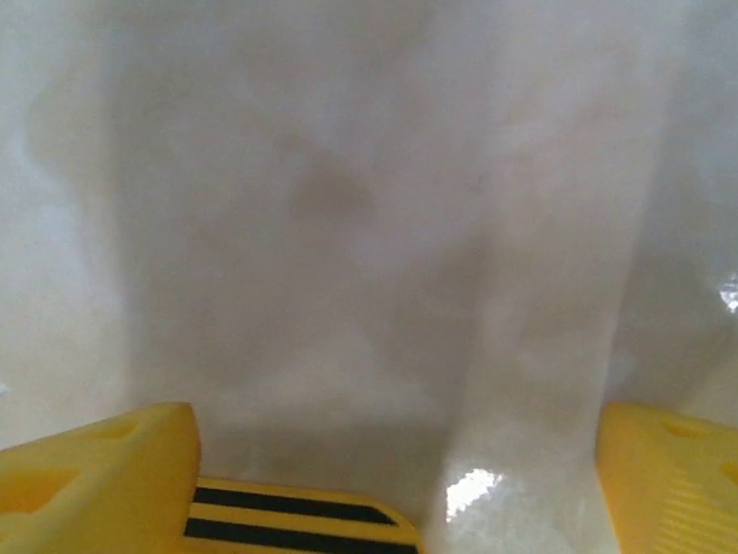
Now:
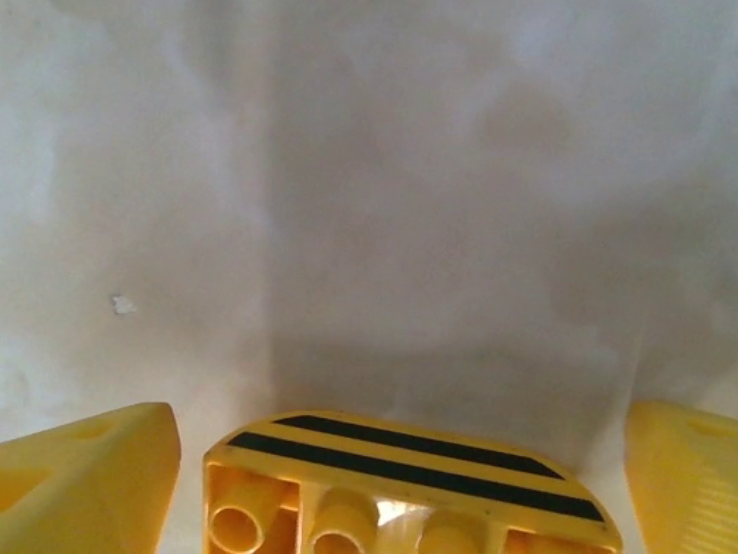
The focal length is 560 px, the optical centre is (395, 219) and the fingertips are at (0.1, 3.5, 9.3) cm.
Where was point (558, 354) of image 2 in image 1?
[389, 407]
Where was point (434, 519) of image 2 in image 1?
out of view
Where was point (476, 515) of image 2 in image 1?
out of view
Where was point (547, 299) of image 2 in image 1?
[372, 356]
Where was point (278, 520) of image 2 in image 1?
out of view
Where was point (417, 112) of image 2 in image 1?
[236, 192]
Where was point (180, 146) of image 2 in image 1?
[34, 235]
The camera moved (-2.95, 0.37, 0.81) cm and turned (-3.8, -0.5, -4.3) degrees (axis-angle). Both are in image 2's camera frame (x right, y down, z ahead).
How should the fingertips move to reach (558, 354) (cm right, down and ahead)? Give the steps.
Match in image 1: (389, 407)
Lens distortion: small
Corrected for the turn = (389, 407) rotated by (3.8, 0.5, 4.3) degrees = (382, 366)
Disparity in x = 382 − 558 = -176 px
Pixels from centre = 382 − 395 = -13 px
Depth = (focal length × move right − pixels from centre × move ahead) / disparity = (560 × (-2.95) − (-13) × 0.81) / (-176) = (-1652 − (-10.53)) / (-176) = -1641.47 / (-176) = 9.3 cm
Right of the camera = (x − centre x) × depth / focal length = (558 − 395) × 9.3 / 560 = 2.7 cm
Down from the camera = (y − centre y) × depth / focal length = (354 − 219) × 9.3 / 560 = 2.2 cm
Offset = (right, down, depth) − fingertips = (2.7, 2.2, 9.3) − (0.1, 3.5, 9.3) = (2.6, -1.3, 0.0) cm
Would closing now pinch that exact spot? maybe
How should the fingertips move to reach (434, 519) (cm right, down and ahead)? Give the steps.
Match in image 1: out of view, so can't triangulate
Estimated depth ≈ 7.9 cm
Right of the camera = (x − centre x) × depth / focal length = (434 − 395) × 7.9 / 560 = 0.6 cm
Down from the camera = (y − centre y) × depth / focal length = (519 − 219) × 7.9 / 560 = 4.2 cm
Offset = (right, down, depth) − fingertips = (0.6, 4.2, 7.9) − (0.1, 3.5, 9.3) = (0.5, 0.7, -1.4) cm
Would closing now pinch that exact spot? yes
